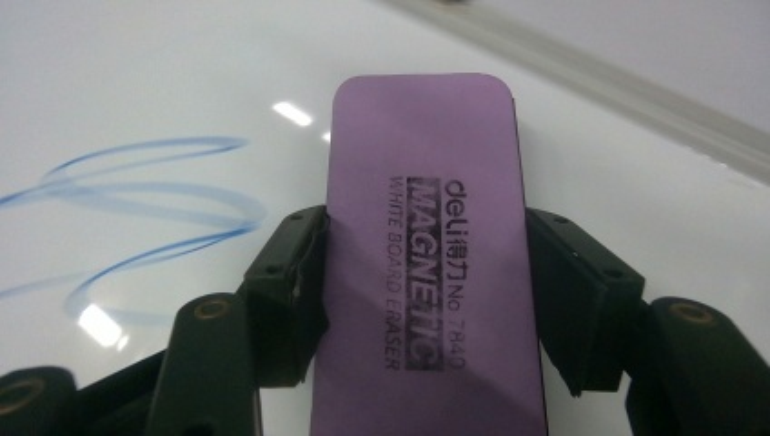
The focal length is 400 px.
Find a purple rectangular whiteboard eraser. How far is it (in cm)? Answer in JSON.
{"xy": [429, 355], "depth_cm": 8.1}
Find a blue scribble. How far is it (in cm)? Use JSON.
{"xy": [73, 184], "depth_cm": 13.7}
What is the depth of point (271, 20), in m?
0.16
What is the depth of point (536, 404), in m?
0.08
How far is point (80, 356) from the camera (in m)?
0.12
